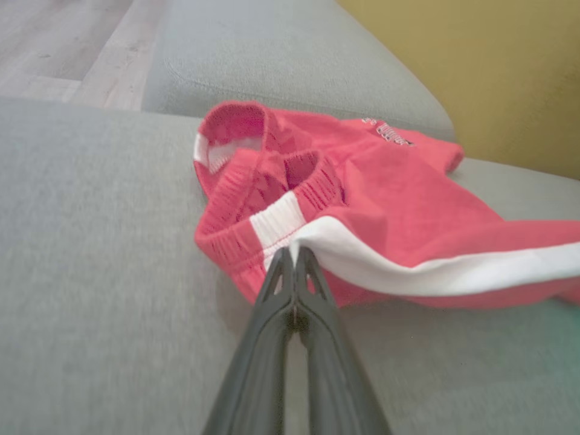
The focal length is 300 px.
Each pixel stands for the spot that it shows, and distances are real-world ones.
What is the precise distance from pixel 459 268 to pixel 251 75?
0.406m

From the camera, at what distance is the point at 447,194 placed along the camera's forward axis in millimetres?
234

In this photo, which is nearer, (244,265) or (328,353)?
(328,353)

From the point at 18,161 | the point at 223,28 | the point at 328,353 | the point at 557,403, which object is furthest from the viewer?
the point at 223,28

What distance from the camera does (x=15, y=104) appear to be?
233mm

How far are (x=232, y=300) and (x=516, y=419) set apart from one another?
0.161 metres

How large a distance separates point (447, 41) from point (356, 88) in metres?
0.344

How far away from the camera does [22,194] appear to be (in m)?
0.167

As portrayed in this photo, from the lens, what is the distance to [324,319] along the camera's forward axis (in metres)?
0.072

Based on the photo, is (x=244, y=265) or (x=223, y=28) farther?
(x=223, y=28)

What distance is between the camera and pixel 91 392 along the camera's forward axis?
0.359 feet

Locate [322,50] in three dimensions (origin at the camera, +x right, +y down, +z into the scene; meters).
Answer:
(0.059, -0.303, 0.542)

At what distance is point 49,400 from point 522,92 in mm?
698

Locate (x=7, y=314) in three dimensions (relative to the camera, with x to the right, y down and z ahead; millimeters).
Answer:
(-122, 42, 121)

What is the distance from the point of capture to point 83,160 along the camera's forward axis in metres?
0.199

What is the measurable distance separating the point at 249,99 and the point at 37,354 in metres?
0.388

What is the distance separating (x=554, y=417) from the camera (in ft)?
0.482

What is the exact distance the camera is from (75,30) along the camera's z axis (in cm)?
117.4

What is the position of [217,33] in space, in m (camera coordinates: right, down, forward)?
(-0.118, -0.298, 0.485)

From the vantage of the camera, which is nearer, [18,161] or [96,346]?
[96,346]

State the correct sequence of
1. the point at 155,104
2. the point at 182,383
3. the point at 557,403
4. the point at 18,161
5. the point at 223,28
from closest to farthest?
the point at 182,383 → the point at 557,403 → the point at 18,161 → the point at 155,104 → the point at 223,28

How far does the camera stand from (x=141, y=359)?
0.122 meters

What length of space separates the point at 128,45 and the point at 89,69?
281 millimetres
